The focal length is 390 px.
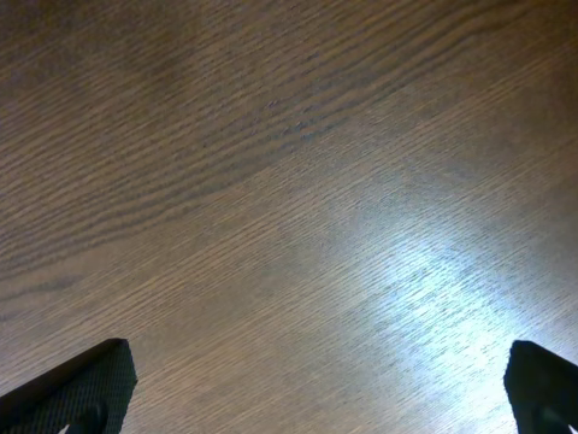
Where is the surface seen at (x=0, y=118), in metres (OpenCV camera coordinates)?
(-0.132, -0.045, 0.188)

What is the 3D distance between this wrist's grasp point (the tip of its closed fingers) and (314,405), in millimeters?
184

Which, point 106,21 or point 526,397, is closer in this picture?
point 526,397

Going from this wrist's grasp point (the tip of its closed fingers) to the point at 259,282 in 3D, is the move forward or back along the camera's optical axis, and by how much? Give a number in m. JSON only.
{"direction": "forward", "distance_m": 0.132}

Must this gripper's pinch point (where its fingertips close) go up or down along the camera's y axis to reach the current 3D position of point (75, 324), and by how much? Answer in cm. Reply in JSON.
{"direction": "down", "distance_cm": 2.4}

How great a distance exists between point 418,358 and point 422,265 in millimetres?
68

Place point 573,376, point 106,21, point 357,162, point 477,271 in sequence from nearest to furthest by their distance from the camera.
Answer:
1. point 573,376
2. point 106,21
3. point 357,162
4. point 477,271

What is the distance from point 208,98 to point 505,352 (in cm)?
25.6

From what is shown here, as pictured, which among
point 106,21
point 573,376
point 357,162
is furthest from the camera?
point 357,162

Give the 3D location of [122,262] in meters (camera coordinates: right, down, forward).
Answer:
(-0.088, 0.024, 0.213)

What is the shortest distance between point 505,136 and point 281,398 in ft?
0.70

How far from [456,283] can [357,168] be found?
0.10 metres

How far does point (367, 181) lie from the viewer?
0.22 m

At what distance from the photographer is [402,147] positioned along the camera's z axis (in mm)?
215

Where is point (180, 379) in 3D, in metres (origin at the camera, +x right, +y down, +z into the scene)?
(-0.064, 0.097, 0.237)

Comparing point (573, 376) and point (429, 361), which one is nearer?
point (573, 376)

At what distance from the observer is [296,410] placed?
255 millimetres

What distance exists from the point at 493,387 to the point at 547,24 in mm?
241

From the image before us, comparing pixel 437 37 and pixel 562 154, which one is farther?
pixel 562 154

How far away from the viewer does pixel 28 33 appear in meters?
0.18

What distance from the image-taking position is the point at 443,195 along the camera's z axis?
0.23 metres

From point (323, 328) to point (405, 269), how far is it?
6.2cm

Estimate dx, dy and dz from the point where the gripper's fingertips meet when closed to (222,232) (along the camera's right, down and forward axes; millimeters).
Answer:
(-42, -26, 121)

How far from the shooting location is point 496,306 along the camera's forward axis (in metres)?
0.25

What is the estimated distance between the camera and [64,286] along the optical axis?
21.3 centimetres

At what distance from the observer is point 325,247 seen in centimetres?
22.6

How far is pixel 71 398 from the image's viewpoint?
75 mm
